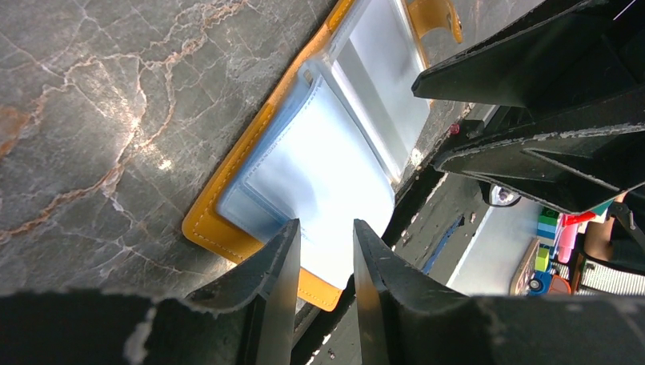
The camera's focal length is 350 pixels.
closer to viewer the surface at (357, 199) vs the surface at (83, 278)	surface at (83, 278)
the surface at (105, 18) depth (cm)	9.3
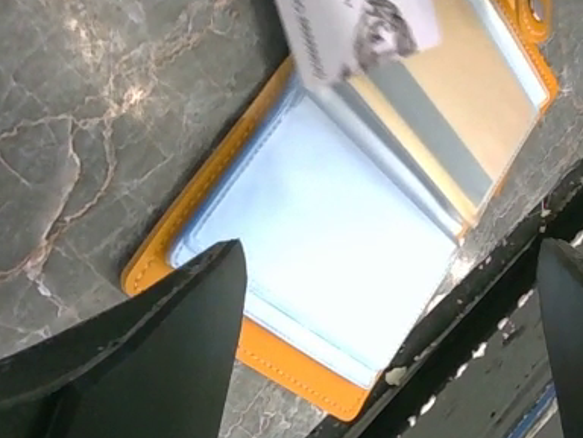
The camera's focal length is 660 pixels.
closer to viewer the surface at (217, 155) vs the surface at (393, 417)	surface at (217, 155)
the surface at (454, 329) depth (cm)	28.1
